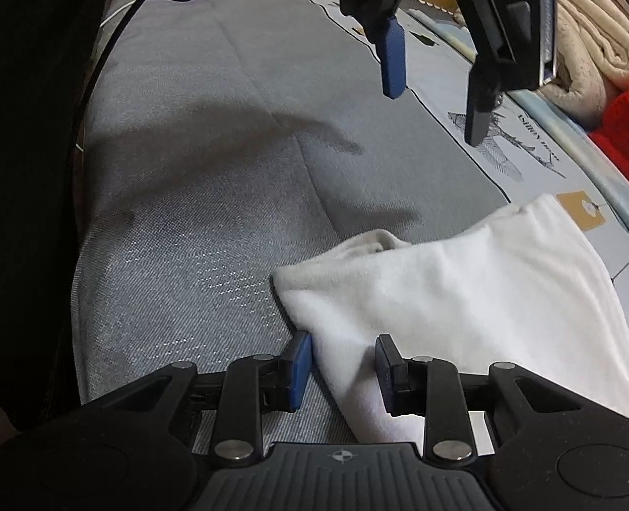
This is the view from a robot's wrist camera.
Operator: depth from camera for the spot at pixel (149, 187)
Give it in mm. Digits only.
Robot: 199
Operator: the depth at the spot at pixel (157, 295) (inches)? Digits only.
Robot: 6.4
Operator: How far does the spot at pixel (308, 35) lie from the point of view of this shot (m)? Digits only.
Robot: 0.426
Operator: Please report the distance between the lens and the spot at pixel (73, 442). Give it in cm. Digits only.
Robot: 5.2
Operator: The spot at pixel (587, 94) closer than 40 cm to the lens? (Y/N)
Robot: N
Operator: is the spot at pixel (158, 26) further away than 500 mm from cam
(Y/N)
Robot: N
